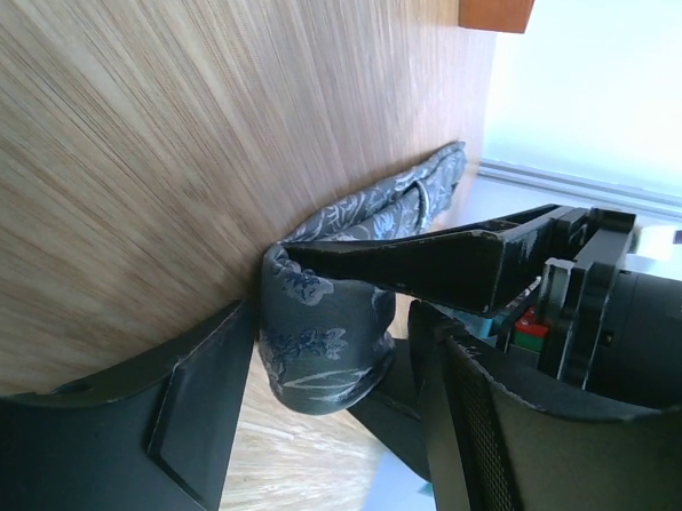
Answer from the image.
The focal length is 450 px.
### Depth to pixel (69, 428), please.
4.8 centimeters, roughly.

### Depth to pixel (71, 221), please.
8.1 centimeters, roughly.

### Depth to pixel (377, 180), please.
25.3 centimeters, roughly.

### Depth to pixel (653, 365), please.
12.1 centimeters, roughly.

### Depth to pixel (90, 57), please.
7.6 centimeters, roughly.

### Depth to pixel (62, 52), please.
7.1 centimeters, roughly.

